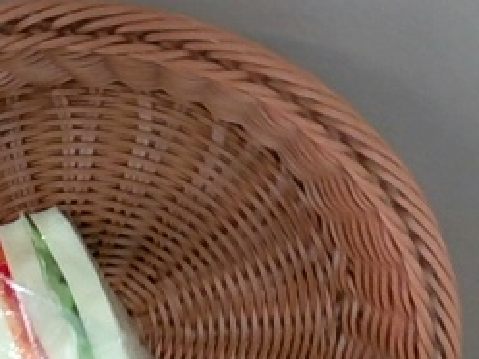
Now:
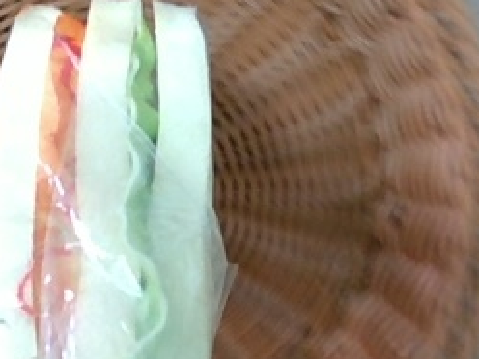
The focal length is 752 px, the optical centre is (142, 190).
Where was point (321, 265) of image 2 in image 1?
[298, 325]
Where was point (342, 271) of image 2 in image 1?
[318, 324]
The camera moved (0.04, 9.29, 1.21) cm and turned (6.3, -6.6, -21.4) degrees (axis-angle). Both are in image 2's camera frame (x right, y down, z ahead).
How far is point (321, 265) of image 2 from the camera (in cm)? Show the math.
Match in image 1: (298, 325)
Lens distortion: small
Without the rotation = (298, 325) rotated by (-6.3, 6.6, 21.4) degrees = (315, 483)
Shift in y = 483 − 265 = 218 px
Pixels from centre = 483 − 190 = 293 px
Depth = (focal length × move down − pixels from centre × move ahead) / shift = (752 × 9.29 − 293 × 1.21) / 218 = (6986.08 − 354.53) / 218 = 6631.55 / 218 = 30.4 cm
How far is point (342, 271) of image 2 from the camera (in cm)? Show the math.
Match in image 1: (318, 324)
Lens distortion: small
Without the rotation = (318, 324) rotated by (-6.3, 6.6, 21.4) degrees = (336, 491)
Shift in y = 491 − 271 = 220 px
Pixels from centre = 491 − 190 = 301 px
Depth = (focal length × move down − pixels from centre × move ahead) / shift = (752 × 9.29 − 301 × 1.21) / 220 = (6986.08 − 364.21) / 220 = 6621.87 / 220 = 30.1 cm
